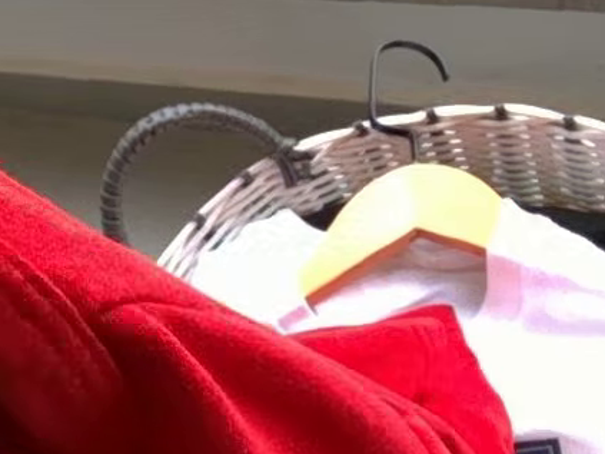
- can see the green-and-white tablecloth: 0
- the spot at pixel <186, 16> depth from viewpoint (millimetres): 807
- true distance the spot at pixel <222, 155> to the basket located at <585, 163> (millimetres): 514
